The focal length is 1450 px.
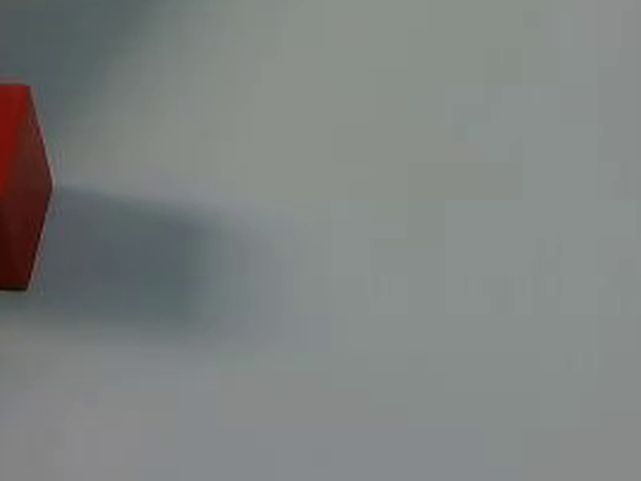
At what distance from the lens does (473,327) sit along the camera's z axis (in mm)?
474

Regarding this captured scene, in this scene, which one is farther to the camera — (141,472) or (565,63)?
(565,63)

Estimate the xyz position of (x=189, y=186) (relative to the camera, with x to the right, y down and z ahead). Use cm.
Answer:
(-4.7, -1.9, 51.6)

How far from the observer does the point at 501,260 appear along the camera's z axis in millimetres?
492

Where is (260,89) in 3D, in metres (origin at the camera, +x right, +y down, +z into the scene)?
(-0.022, -0.057, 0.546)

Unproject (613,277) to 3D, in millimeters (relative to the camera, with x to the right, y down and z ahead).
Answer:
(98, 12, 486)

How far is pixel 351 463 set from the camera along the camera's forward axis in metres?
0.442

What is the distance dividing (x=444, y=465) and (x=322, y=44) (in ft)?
0.630

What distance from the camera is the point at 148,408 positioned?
0.456m

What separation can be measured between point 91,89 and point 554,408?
0.215 meters

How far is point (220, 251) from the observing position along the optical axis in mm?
496

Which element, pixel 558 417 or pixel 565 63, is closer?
pixel 558 417

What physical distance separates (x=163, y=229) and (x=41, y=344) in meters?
0.061

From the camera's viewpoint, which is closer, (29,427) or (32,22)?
(29,427)

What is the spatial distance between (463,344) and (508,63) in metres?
0.133

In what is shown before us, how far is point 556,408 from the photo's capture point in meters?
0.453

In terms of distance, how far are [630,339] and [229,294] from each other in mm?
132

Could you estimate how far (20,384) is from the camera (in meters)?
0.463

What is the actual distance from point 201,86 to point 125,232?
0.246ft

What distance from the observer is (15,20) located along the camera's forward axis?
22.60 inches

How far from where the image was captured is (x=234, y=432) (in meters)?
0.450
